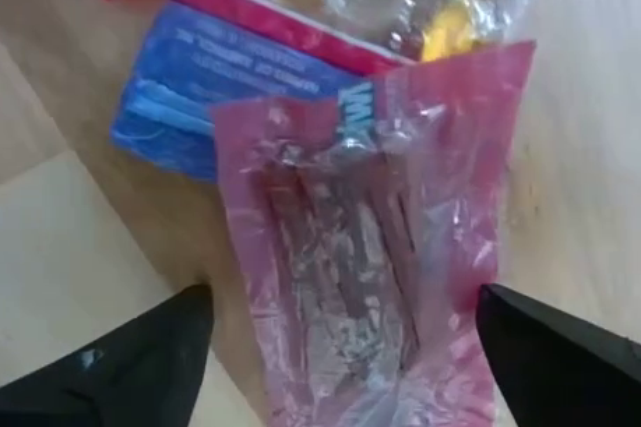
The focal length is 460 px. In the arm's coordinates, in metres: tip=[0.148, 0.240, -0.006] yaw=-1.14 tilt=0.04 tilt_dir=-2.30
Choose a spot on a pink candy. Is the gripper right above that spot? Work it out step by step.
Pink candy: pixel (367, 260)
Going straight down, the gripper lands at: (358, 310)
Gap right in the image ≈ 0.001 m
Gap up in the image ≈ 0.016 m
Image right, in the arm's axes = (cos(yaw), sin(yaw)) = (cos(-1.14), sin(-1.14)) = (0.418, -0.909)
Image up, in the arm's axes = (-sin(yaw), cos(yaw)) = (0.909, 0.418)
Move = gap right * image right + gap up * image up = 0.001 * (0.418, -0.909) + 0.016 * (0.909, 0.418) = (0.015, 0.006) m
Target = tip + move = (0.148, 0.240) + (0.015, 0.006) = (0.163, 0.246) m
Distance to move = sqrt(0.015^2 + 0.006^2) = 0.016 m
Lined up (within 0.02 m)? 0.016 < 0.02, so yes
